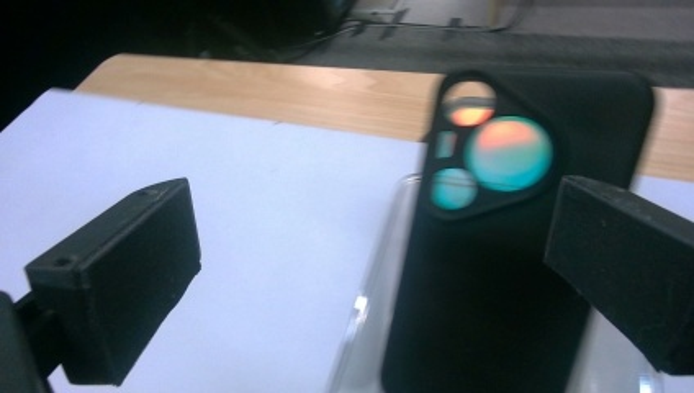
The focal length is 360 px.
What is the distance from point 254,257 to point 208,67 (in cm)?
31.4

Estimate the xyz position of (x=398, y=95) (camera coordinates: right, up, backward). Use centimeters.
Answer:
(5.0, 9.7, -34.3)

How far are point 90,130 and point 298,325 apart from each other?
1.199 ft

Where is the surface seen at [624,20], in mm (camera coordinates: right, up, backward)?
(956, 604, -1215)

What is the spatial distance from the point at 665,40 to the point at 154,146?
1.492 m

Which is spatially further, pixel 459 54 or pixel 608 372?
pixel 459 54

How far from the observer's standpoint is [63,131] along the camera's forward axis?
16.84 inches

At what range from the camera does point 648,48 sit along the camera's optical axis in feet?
3.682

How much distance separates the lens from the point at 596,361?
168 mm

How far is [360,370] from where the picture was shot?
19.9 centimetres

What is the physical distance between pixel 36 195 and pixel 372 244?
369 millimetres

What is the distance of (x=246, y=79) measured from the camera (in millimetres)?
425

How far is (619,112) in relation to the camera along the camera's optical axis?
12.7 cm

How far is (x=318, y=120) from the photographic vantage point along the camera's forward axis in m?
0.352

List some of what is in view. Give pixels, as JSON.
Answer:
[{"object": "black phone case", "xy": [491, 271]}]

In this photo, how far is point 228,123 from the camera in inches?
13.92

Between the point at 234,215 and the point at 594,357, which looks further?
the point at 234,215

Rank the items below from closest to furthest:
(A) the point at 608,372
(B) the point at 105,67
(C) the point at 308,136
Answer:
(A) the point at 608,372 < (C) the point at 308,136 < (B) the point at 105,67
